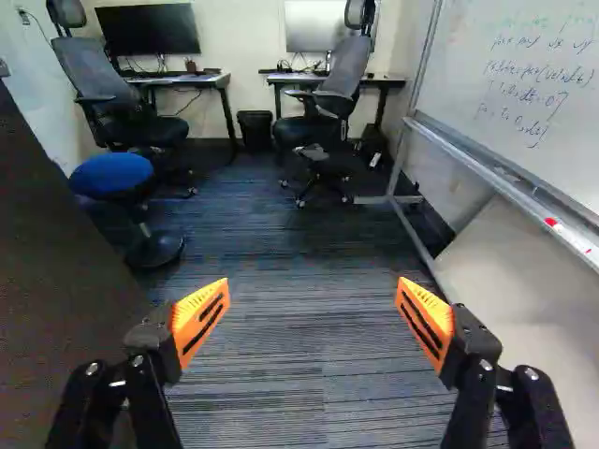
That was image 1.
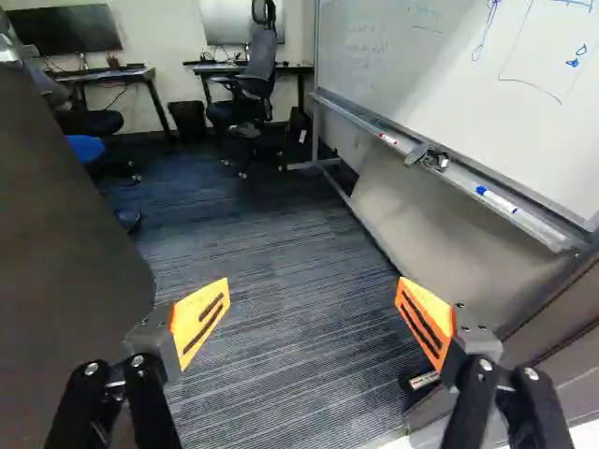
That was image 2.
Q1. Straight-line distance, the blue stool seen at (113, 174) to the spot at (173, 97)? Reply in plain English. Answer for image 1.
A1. ~199.7 cm

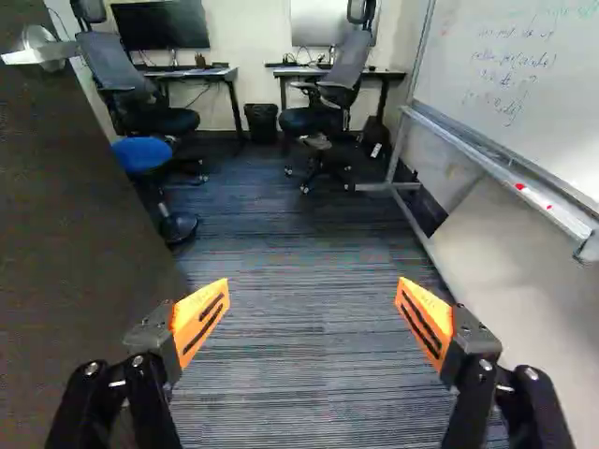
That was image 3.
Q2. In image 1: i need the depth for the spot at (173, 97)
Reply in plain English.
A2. It's 239.5 cm away.

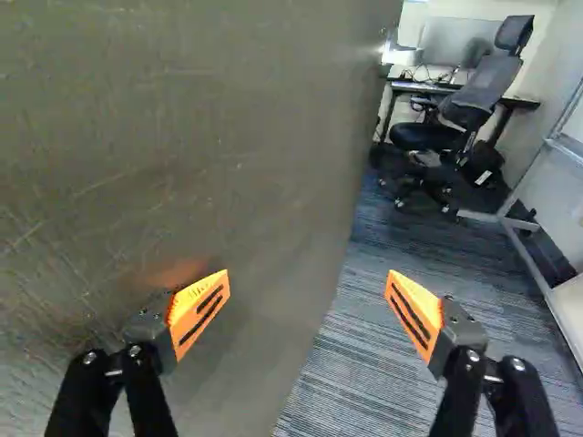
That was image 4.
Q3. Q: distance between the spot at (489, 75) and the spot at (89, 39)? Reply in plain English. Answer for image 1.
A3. It comes to 229.8 cm.

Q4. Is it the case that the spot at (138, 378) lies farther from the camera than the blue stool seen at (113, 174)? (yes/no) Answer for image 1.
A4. no

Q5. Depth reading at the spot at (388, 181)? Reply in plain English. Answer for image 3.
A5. Close to 177.4 cm.

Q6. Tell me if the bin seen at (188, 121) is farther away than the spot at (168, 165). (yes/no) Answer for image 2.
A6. yes

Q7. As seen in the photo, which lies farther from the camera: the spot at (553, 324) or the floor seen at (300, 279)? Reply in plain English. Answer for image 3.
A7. The floor seen at (300, 279), I'd say.

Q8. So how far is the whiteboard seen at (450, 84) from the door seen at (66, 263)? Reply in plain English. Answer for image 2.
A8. Estimated: 124.8 cm.

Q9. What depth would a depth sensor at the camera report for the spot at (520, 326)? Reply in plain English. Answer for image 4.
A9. Estimated at 102.1 cm.

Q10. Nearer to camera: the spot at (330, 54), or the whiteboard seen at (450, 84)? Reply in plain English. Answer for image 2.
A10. The nearer one is the whiteboard seen at (450, 84).

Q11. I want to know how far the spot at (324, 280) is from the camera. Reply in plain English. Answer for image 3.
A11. 120.4 cm.

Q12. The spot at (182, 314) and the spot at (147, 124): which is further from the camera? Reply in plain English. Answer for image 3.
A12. The spot at (147, 124) is more distant.

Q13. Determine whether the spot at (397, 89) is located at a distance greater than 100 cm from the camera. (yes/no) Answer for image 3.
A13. yes

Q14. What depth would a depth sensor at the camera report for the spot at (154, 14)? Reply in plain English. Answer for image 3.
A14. The depth is 191.9 cm.

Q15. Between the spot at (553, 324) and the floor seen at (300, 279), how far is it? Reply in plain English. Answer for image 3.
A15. About 98.6 cm.

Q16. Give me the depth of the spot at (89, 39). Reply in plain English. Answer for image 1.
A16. Roughly 141.0 cm.

